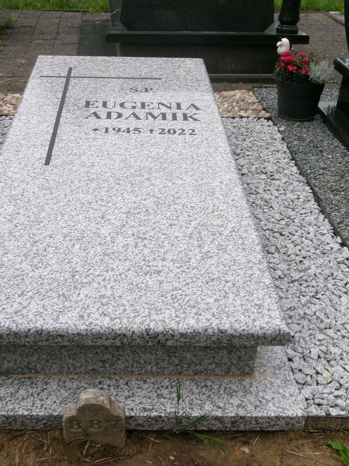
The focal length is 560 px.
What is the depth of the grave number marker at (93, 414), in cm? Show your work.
Edges: (62, 417), (125, 417)
Physical size parallel to the image plane ≈ 14.9 cm
Size in pixels = 125 - 62 = 63 px
Distance = focal length · physical size / size in pixels = 560 · 14.9 / 63 = 132.4 cm
